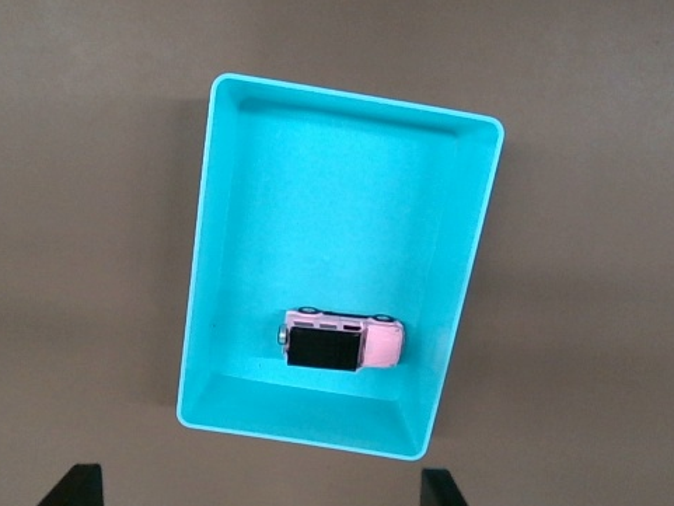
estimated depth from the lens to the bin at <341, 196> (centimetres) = 53.8
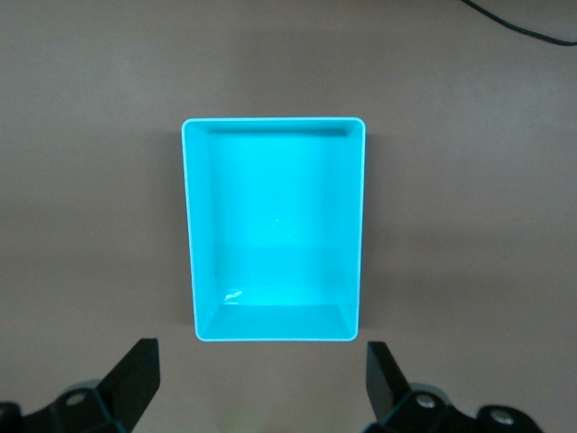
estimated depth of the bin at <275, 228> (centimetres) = 57.0
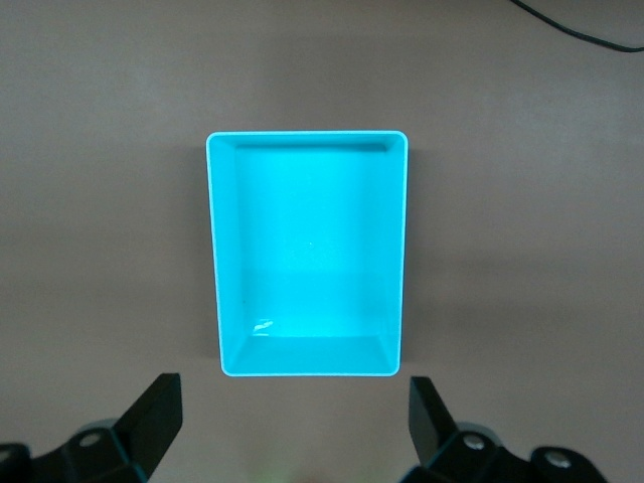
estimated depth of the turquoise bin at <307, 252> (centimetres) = 57.0
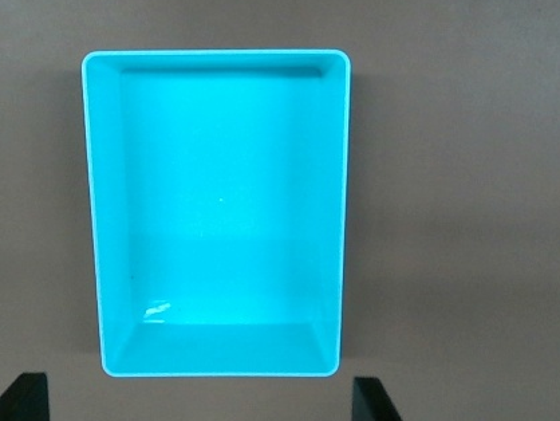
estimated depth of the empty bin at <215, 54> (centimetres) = 45.0
